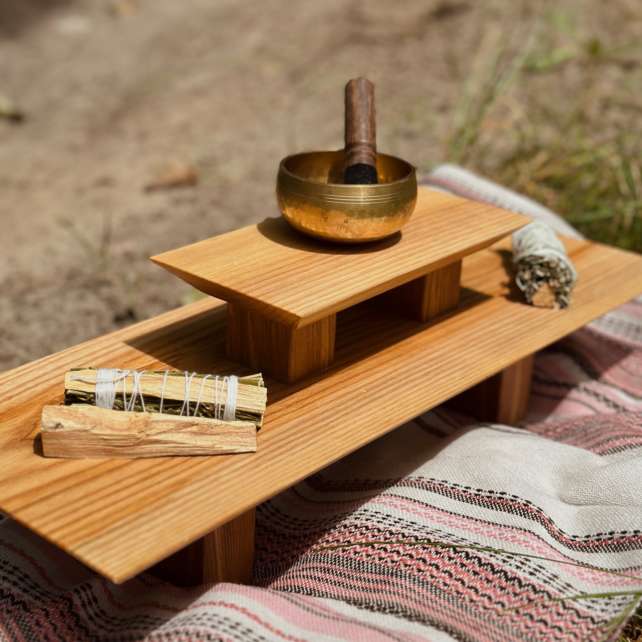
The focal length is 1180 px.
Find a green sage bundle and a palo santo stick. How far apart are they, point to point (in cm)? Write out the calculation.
Green sage bundle: at (170, 393), depth ≈ 67.1 cm
Palo santo stick: at (139, 434), depth ≈ 64.7 cm
Gap across the image ≈ 2.6 cm
Depth gap = 67.1 - 64.7 = 2.4 cm
Total distance = √(gap across the image² + depth gap²) = √(2.6² + 2.4²) = 3.5 cm
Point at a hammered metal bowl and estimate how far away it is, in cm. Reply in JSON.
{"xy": [344, 202], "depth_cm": 72.6}
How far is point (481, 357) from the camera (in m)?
0.77
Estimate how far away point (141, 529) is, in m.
0.60
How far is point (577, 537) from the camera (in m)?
0.71
